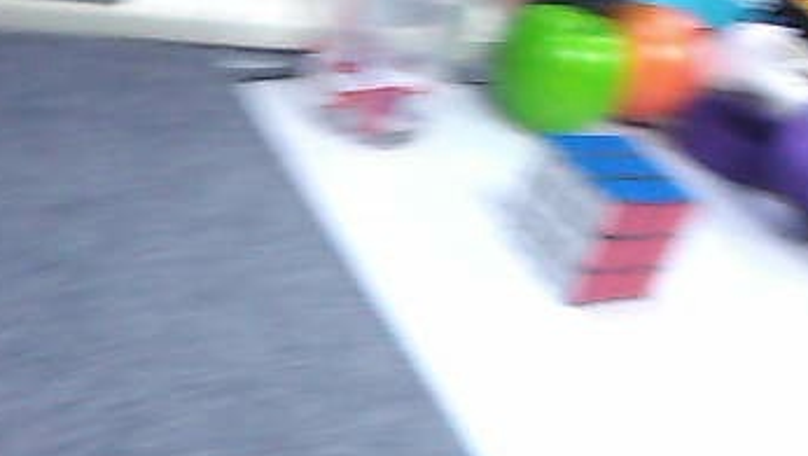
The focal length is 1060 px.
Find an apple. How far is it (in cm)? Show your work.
Location: (561, 59)
Edge pixels: (496, 68), (627, 68)
Size in pixels = 627 - 496 = 131 px
Real size ≈ 7.6 cm
Distance = focal length · real size / size in pixels = 1060 · 7.6 / 131 = 61.5 cm
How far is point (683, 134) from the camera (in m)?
0.67
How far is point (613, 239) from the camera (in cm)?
46.9
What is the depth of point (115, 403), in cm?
31.7
